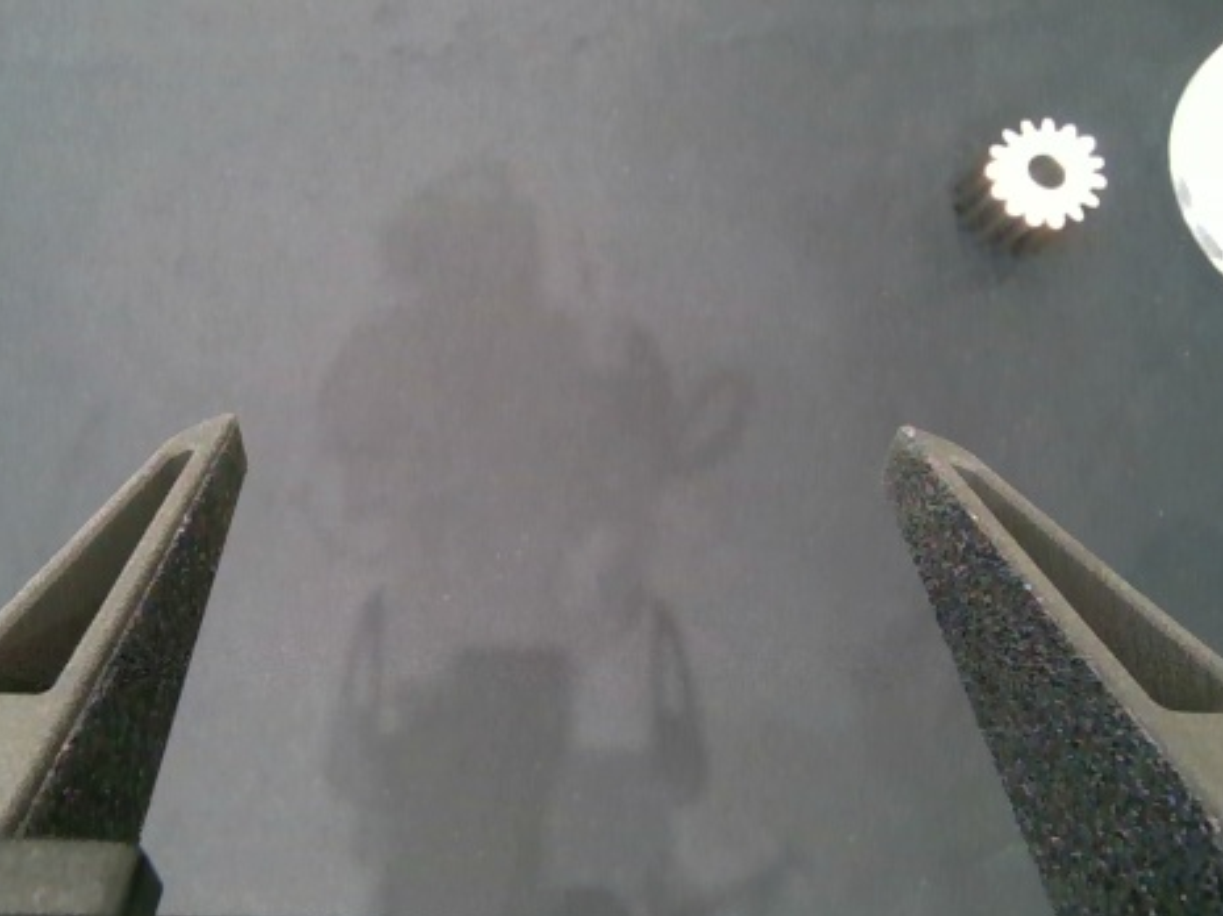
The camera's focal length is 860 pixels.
how wide is the gear at (1029,193), more than 0.09 meters? No
How far from the camera would you say the gear at (1029,193) is, in m? 0.304 meters
